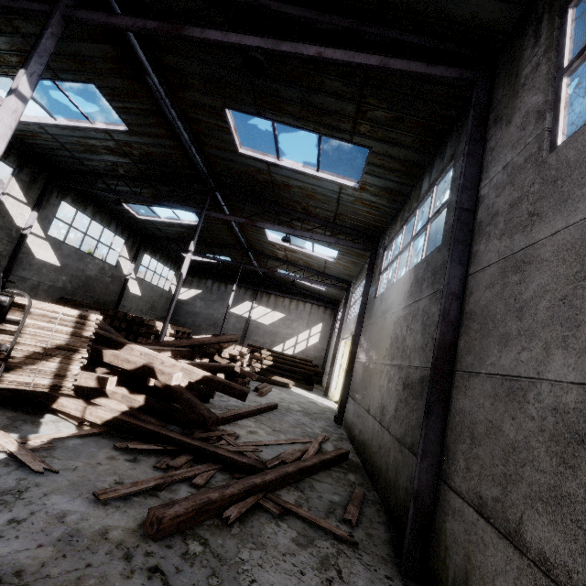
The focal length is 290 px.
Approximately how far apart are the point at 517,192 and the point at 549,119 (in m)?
0.78

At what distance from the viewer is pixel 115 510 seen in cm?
336

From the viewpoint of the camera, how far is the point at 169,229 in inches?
795

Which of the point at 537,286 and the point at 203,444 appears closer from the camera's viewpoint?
the point at 537,286

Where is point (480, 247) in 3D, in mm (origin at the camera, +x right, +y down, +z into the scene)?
(2544, -616, 3980)

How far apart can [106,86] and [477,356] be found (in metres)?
11.9

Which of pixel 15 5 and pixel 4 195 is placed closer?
pixel 15 5

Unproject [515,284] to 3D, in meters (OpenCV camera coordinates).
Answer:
(2.33, -0.09, 3.08)

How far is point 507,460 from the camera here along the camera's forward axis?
2609 mm

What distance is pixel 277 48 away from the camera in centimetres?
518

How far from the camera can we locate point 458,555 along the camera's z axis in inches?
117

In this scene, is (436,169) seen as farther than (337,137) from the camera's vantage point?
No

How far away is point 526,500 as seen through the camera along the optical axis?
2316 millimetres

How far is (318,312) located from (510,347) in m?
25.3

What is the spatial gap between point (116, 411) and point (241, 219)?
9.60 m

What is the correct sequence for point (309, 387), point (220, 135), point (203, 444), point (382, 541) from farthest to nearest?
point (309, 387) > point (220, 135) > point (203, 444) > point (382, 541)

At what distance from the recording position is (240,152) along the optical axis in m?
10.4

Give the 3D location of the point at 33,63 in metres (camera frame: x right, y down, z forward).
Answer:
(-4.72, -4.17, 5.32)

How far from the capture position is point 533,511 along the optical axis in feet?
7.34

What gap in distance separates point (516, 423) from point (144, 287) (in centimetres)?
2561

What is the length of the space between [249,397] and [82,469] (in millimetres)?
8420

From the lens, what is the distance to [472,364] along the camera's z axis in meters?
3.50

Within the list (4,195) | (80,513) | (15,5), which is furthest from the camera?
(4,195)
